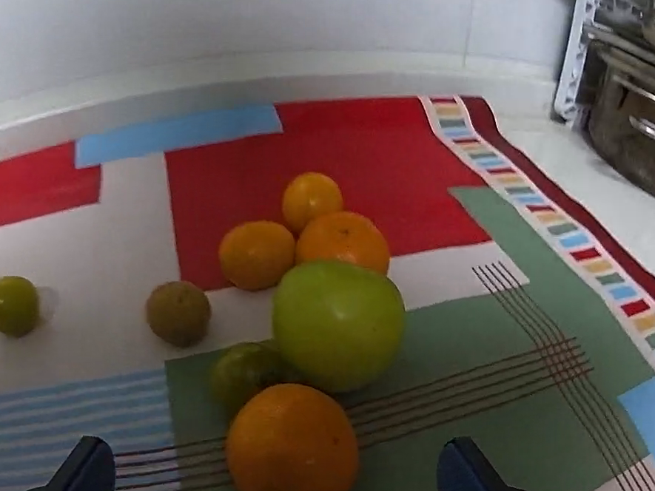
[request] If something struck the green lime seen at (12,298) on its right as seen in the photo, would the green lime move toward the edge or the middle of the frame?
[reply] the edge
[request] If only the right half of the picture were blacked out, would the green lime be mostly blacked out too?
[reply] no
